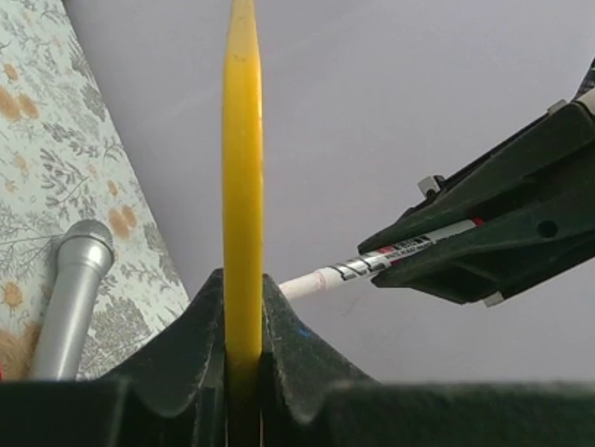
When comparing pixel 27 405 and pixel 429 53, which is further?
pixel 429 53

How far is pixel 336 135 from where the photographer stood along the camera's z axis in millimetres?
761

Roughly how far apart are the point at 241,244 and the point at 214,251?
703 millimetres

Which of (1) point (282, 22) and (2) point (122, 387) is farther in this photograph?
(1) point (282, 22)

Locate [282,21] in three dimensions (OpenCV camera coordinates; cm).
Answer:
(-2.0, -27.6, 77.7)

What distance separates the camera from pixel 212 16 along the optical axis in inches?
31.31

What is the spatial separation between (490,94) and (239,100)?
0.704 metres

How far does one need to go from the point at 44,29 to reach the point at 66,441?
757 millimetres

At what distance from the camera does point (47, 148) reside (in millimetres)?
557

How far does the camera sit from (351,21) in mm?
761

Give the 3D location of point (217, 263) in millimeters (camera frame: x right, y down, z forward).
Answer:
(-110, 55, 778)

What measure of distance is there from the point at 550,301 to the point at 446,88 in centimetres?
29.0

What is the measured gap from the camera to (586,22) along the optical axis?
28.01 inches

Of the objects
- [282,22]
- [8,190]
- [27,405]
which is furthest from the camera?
[282,22]

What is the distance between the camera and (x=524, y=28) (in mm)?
724

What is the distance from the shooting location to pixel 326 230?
76.0 centimetres

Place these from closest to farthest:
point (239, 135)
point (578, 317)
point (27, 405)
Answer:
point (27, 405) → point (239, 135) → point (578, 317)

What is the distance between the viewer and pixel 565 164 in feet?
0.926

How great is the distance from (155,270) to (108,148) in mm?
170

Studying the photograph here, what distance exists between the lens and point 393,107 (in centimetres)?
74.9

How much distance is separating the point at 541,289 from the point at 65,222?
0.554 metres

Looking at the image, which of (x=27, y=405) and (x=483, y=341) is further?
(x=483, y=341)

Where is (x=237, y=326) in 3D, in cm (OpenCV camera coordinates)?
(-1.0, 1.6, 9.2)
